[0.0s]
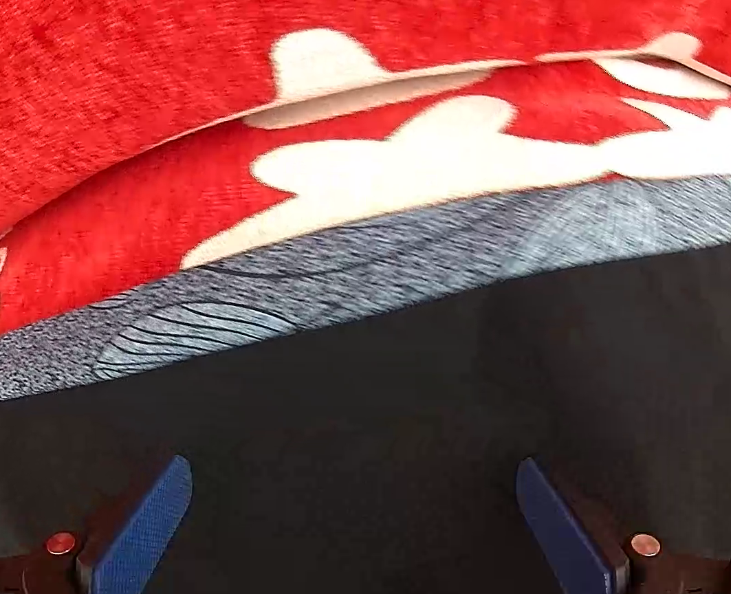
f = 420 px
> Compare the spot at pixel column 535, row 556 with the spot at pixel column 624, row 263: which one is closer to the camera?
the spot at pixel column 535, row 556
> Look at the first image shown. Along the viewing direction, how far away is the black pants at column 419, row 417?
12.7 cm
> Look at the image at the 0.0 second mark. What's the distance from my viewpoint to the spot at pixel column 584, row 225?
14.6 cm
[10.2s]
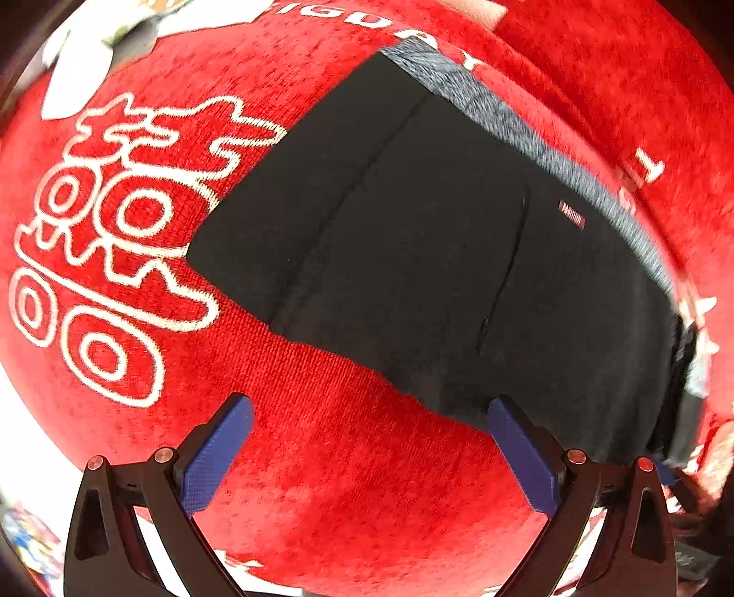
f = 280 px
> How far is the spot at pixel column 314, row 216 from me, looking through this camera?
15.3 cm
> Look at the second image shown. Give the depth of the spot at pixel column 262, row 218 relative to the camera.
14.8 cm
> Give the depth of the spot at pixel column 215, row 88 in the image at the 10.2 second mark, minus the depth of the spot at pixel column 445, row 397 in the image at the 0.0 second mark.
3.1 cm
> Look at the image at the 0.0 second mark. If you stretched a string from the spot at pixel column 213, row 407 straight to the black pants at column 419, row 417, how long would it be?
6.8 cm
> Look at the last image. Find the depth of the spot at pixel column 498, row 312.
15.7 cm
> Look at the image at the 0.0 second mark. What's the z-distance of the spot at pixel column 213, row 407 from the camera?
13.4 cm
